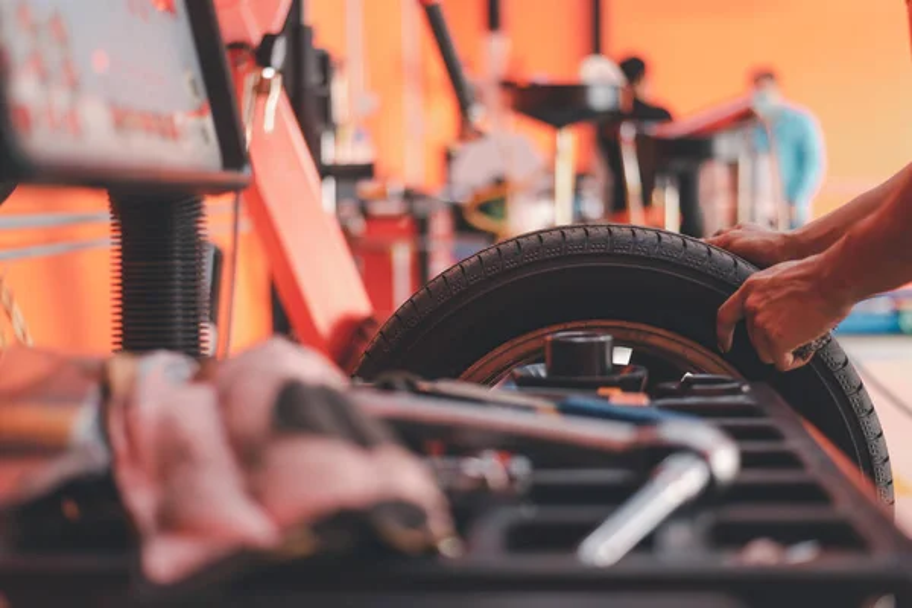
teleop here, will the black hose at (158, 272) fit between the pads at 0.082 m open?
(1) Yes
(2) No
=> (2)
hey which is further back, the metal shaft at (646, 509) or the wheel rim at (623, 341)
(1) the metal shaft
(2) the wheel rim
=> (2)
